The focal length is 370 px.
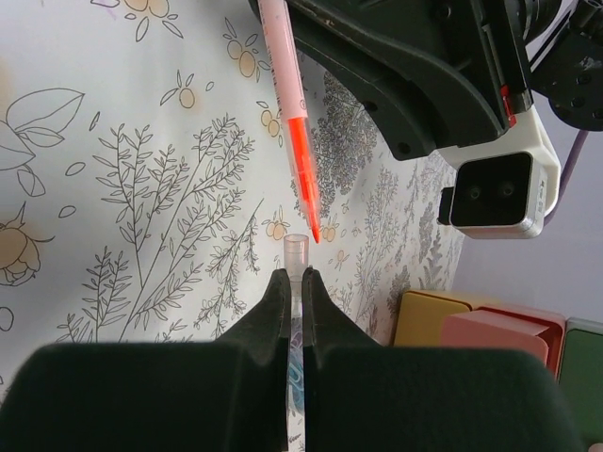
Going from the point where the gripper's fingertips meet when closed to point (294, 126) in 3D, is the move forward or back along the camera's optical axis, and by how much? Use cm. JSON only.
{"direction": "back", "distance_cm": 2.1}

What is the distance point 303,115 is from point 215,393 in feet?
0.370

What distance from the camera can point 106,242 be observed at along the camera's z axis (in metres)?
0.143

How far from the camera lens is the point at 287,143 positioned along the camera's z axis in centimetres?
13.1

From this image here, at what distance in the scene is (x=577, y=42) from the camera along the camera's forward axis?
0.197 metres

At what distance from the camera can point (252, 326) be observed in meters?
0.088

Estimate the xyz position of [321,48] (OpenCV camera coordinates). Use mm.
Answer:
(8, -76, 153)

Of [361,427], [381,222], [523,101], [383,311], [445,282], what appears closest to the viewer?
[361,427]

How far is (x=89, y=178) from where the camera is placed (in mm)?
135

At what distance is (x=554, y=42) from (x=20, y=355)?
0.299m

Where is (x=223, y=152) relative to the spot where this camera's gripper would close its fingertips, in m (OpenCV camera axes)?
(-0.037, -0.058, 0.035)

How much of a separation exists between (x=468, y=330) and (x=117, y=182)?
0.247m

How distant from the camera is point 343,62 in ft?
0.528

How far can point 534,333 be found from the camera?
253 millimetres

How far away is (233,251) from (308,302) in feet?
0.332

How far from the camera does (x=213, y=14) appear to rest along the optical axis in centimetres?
16.9

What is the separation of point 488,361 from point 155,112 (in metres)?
0.155

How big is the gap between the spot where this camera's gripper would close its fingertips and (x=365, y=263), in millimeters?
185

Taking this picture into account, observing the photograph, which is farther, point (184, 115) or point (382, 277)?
point (382, 277)

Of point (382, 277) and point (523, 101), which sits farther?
point (382, 277)

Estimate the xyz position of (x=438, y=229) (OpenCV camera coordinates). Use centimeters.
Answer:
(18.0, -0.1, 48.6)

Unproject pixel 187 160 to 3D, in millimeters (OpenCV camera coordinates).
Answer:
(-52, -32, 168)

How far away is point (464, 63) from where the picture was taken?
0.163 meters

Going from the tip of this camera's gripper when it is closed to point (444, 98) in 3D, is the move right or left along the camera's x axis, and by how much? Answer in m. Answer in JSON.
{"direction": "right", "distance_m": 0.066}

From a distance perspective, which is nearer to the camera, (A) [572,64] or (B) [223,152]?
(B) [223,152]

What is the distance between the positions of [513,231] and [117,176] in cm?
19.0

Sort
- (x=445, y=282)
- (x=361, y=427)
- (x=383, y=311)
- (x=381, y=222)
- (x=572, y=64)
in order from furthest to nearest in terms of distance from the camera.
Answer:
(x=445, y=282) > (x=383, y=311) > (x=381, y=222) > (x=572, y=64) > (x=361, y=427)
